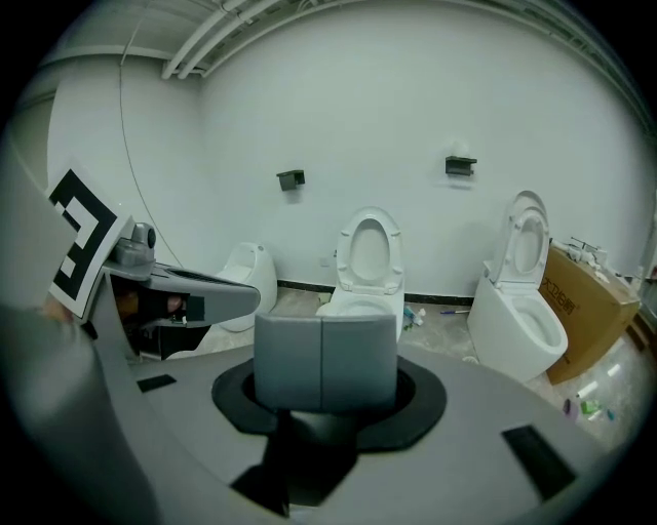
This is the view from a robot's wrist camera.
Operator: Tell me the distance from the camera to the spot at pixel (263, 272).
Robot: The scene depth at the spot at pixel (263, 272) is 1.172 m.
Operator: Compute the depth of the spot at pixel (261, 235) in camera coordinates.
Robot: From where the picture was taken, the spot at pixel (261, 235) is about 1.442 m away.
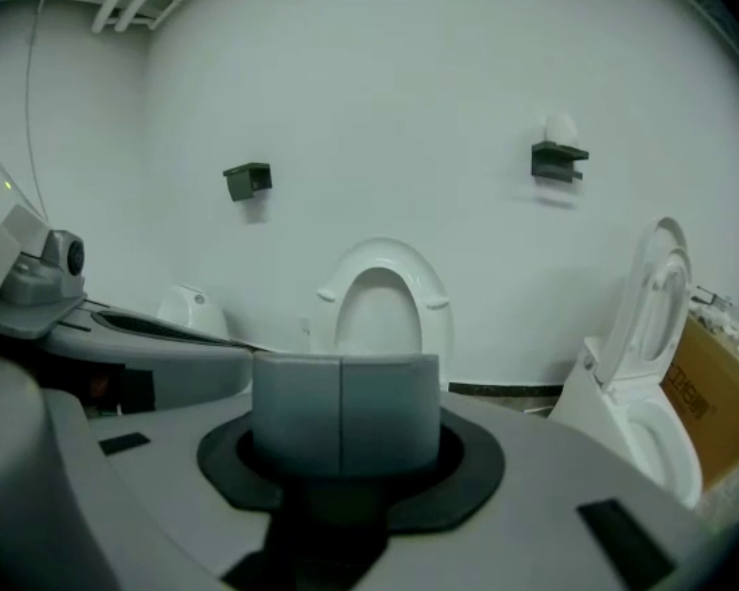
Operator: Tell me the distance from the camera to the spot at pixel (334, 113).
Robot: The scene depth at the spot at pixel (334, 113) is 0.557 m.
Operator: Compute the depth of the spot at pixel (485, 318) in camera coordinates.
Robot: From where the picture was taken, the spot at pixel (485, 318) is about 0.788 m away.
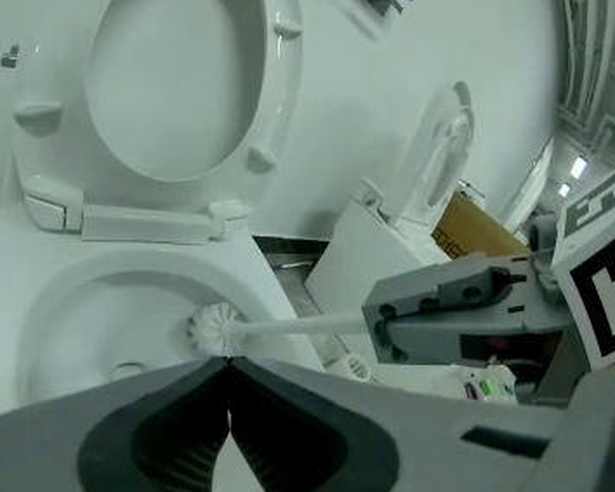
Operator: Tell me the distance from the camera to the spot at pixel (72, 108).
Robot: The scene depth at the spot at pixel (72, 108) is 0.170 m.
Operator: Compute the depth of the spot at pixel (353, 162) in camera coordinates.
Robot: From where the picture was taken, the spot at pixel (353, 162) is about 1.126 m away.
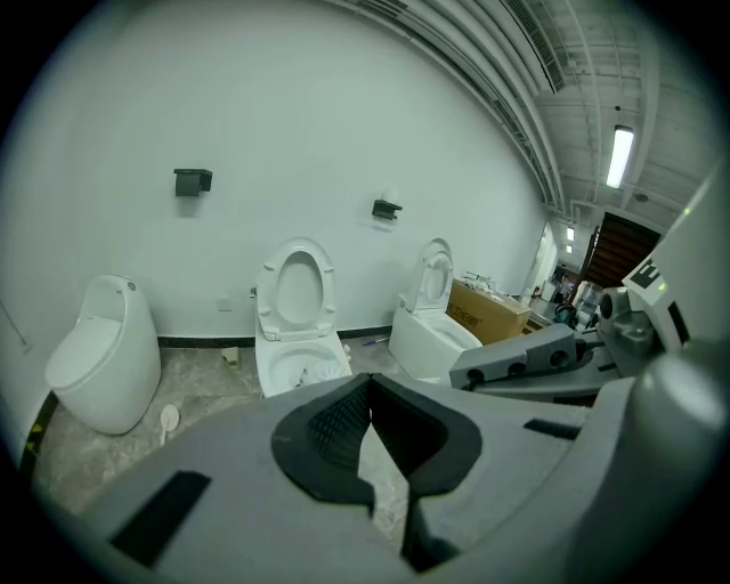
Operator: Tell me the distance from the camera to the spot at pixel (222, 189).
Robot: The scene depth at the spot at pixel (222, 189) is 0.669 m.
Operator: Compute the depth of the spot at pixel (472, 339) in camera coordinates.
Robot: From where the picture was taken, the spot at pixel (472, 339) is about 1.039 m away.
